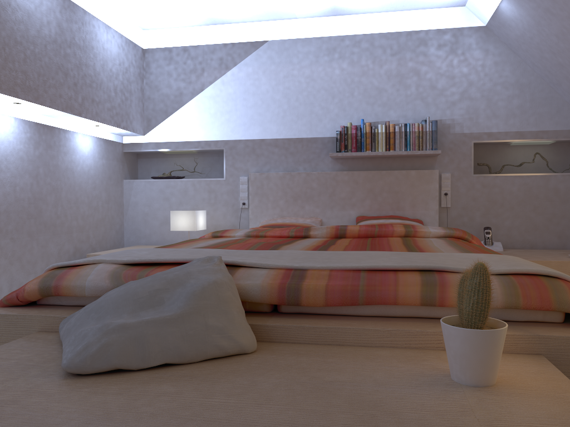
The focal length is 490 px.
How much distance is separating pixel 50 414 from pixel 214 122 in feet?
12.7

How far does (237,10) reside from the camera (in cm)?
426

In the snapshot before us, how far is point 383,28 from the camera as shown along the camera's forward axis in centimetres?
432

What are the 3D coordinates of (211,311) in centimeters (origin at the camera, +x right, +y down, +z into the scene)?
(-20, 26, 132)

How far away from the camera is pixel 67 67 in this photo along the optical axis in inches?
140

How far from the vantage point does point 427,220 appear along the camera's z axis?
4182 millimetres

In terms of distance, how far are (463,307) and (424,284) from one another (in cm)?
37

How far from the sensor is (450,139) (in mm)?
4232

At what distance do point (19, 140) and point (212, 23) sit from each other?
2.06 m

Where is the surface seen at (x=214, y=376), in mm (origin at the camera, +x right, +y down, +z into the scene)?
(-165, 382, 1158)

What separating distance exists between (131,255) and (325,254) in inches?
29.5

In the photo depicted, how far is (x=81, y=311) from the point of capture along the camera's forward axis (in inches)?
54.8

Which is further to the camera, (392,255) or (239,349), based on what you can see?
(392,255)

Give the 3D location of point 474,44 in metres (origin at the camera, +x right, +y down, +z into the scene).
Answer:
(1.61, -1.44, 4.18)

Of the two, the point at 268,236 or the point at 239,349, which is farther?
the point at 268,236

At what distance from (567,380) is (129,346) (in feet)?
3.35

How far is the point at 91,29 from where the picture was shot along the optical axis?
386 cm

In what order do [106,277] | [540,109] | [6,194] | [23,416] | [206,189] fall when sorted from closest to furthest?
[23,416], [106,277], [6,194], [540,109], [206,189]

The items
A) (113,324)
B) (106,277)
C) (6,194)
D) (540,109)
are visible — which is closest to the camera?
(113,324)

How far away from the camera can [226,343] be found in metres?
1.29

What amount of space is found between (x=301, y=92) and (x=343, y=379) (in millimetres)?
3641

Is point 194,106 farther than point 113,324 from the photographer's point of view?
Yes

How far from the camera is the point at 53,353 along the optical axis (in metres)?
1.34
